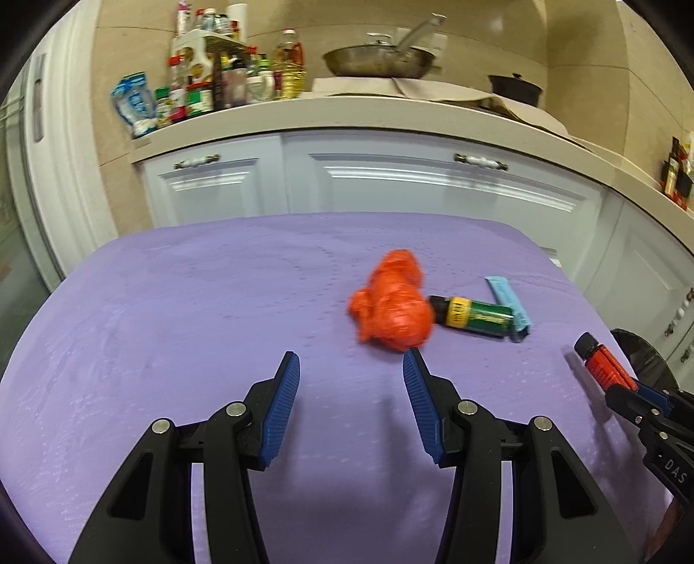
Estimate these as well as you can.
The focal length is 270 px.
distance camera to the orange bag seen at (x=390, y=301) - 6.7 inches
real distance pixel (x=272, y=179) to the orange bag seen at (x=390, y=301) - 17.4 inches
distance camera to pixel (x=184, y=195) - 20.1 inches
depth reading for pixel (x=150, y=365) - 6.3 inches
